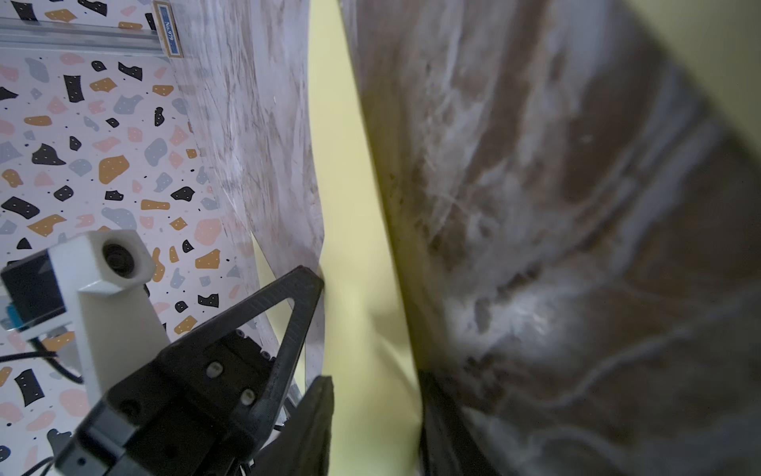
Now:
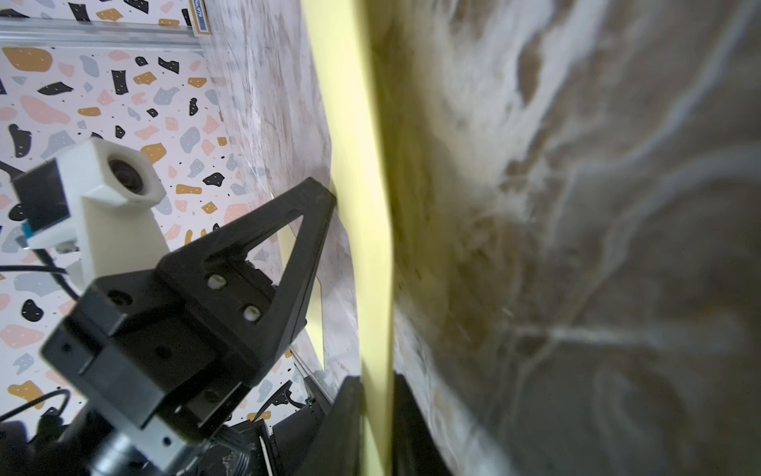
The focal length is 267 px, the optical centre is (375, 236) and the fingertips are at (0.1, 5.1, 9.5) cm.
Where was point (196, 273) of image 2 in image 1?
[195, 364]
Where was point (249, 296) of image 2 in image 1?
[243, 376]
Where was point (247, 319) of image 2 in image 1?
[243, 404]
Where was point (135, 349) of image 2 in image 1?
[146, 455]
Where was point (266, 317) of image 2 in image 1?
[261, 400]
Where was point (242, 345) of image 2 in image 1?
[239, 429]
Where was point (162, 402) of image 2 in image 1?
out of view
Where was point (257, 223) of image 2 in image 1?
[251, 313]
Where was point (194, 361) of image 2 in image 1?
[197, 452]
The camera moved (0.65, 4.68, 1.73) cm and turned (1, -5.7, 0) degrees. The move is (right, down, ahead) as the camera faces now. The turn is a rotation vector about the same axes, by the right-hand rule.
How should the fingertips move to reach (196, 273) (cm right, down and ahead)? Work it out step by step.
Match in image 1: (195, 364)
Lens distortion: small
Corrected for the turn = (195, 364) rotated by (-1, 5.7, 0) degrees = (230, 362)
Shift in y = 362 - 273 = 89 px
Pixels from centre = 362 - 236 = 126 px
Depth = (focal length * move down - pixels from centre * move ahead) / shift = (267 * 4.68 - 126 * 1.73) / 89 = (1249.56 - 217.98) / 89 = 1031.58 / 89 = 11.6 cm
Right of the camera = (x - centre x) * depth / focal length = (196 - 375) * 11.6 / 267 = -7.8 cm
Down from the camera = (y - centre y) * depth / focal length = (273 - 236) * 11.6 / 267 = 1.6 cm
From the fingertips = (right, down, depth) - fingertips = (-7.8, 1.6, 11.6) - (0.1, 5.1, 9.5) = (-7.9, -3.5, 2.1) cm
Between the fingers? no
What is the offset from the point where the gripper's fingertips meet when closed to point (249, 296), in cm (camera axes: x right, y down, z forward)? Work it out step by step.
Match in image 1: (243, 376)
Lens distortion: small
Corrected for the turn = (243, 376) rotated by (-1, 5.7, 0) degrees = (274, 376)
Shift in y = 376 - 296 = 80 px
Pixels from centre = 376 - 236 = 140 px
Depth = (focal length * move down - pixels from centre * move ahead) / shift = (267 * 4.68 - 140 * 1.73) / 80 = (1249.56 - 242.2) / 80 = 1007.36 / 80 = 12.6 cm
Right of the camera: about -6.0 cm
Down from the camera: about 2.6 cm
From the fingertips = (right, down, depth) - fingertips = (-6.0, 2.6, 12.6) - (0.1, 5.1, 9.5) = (-6.1, -2.5, 3.1) cm
Between the fingers? no
